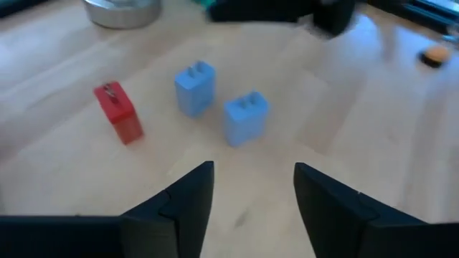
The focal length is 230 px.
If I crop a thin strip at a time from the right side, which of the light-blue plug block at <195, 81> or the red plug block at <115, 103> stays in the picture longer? The red plug block
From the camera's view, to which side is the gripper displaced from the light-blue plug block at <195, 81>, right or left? Right
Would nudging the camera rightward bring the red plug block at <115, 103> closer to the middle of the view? No
